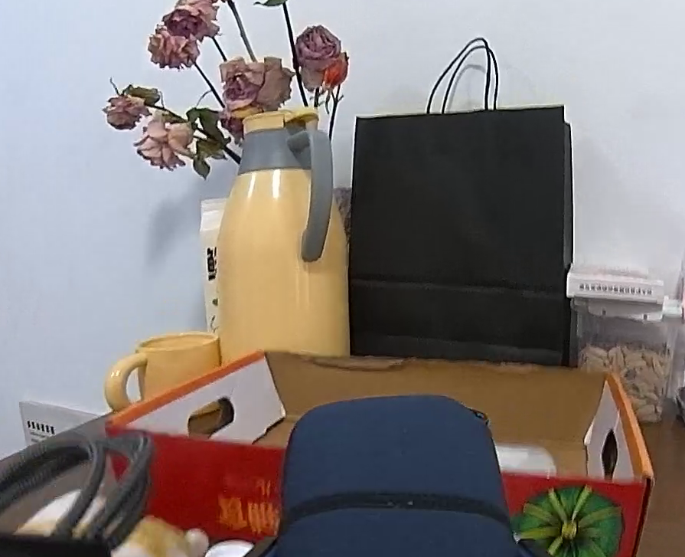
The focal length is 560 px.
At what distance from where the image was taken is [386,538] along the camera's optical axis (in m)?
0.10

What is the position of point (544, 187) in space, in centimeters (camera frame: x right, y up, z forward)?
(20.6, 10.2, 56.5)

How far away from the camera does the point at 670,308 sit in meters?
0.49

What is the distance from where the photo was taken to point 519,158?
22.86 inches

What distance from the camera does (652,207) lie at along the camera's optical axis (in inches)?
24.37

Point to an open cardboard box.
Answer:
[620, 451]

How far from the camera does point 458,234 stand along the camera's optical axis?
2.042 feet

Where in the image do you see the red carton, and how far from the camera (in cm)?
[582,519], 24.0 cm

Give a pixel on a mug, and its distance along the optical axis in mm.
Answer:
(168, 364), 574 mm

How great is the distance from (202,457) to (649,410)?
0.44m

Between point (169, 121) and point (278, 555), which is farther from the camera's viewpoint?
point (169, 121)

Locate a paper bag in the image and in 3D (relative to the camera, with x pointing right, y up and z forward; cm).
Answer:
(461, 237), at (12.9, 4.7, 62.1)

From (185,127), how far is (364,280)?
0.29m

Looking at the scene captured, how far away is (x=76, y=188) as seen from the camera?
1.08 meters

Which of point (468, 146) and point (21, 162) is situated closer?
point (468, 146)

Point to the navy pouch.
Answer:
(394,474)

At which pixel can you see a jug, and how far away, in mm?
[280, 260], 557 mm

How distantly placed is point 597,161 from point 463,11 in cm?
27.3

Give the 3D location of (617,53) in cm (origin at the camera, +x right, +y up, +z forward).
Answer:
(32.9, 30.5, 62.4)

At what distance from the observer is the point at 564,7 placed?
2.130 feet

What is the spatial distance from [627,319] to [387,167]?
0.32 metres

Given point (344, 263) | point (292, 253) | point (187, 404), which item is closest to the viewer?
point (187, 404)

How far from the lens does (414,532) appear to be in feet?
0.33
